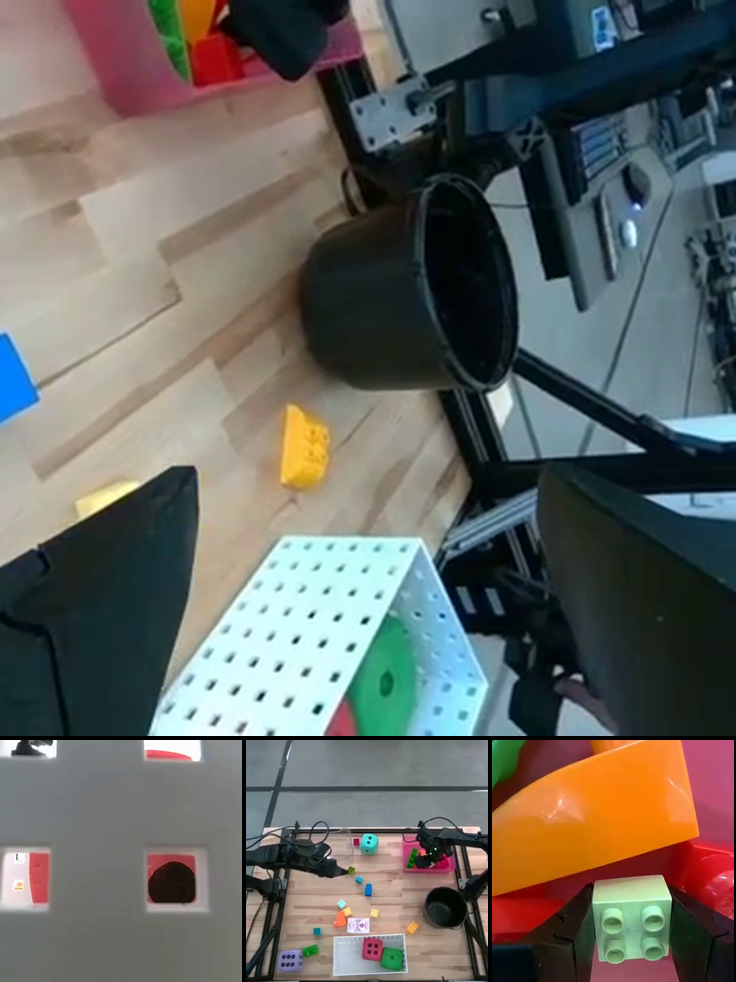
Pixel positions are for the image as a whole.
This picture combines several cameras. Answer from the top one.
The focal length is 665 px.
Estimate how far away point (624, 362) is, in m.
4.178
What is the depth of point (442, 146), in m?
0.621
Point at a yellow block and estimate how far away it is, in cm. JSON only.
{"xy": [299, 444], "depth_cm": 51.7}
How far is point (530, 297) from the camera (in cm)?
329.0
